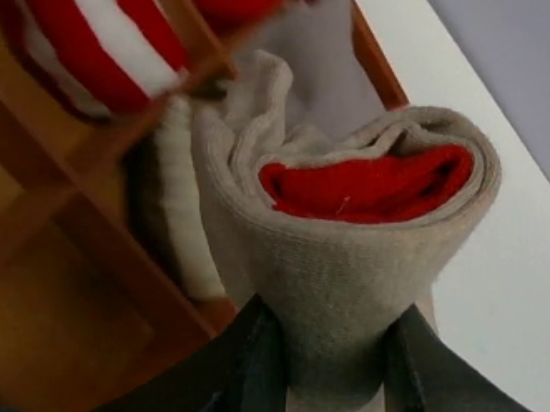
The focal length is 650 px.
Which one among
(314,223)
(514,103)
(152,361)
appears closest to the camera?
(314,223)

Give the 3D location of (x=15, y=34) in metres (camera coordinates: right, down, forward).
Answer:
(-0.097, -0.065, 0.262)

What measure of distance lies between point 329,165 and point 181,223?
16.5cm

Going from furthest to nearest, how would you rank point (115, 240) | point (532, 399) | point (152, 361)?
point (532, 399), point (152, 361), point (115, 240)

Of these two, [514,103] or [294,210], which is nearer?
[294,210]

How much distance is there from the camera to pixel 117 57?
0.259 meters

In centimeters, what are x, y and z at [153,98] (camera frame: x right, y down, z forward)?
(-4.8, -4.3, 27.0)

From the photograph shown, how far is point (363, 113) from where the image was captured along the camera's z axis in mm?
321

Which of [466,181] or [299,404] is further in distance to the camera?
[299,404]

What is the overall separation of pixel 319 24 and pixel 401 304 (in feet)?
0.680

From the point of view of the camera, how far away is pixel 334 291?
0.356 feet

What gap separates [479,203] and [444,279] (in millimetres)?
356

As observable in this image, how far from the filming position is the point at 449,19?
445 mm

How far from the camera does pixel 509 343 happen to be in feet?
1.650

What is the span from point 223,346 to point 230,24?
8.65 inches

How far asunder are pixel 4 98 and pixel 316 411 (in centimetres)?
15.7

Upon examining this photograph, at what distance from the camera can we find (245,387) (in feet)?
0.293

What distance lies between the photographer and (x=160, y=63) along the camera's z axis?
269mm

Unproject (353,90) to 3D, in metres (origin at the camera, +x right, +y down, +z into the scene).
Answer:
(0.038, -0.056, 0.315)

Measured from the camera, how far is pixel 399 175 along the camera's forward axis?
0.114m

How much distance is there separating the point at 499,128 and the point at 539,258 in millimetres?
125

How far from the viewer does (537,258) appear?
535 mm

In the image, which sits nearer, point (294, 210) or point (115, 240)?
point (294, 210)
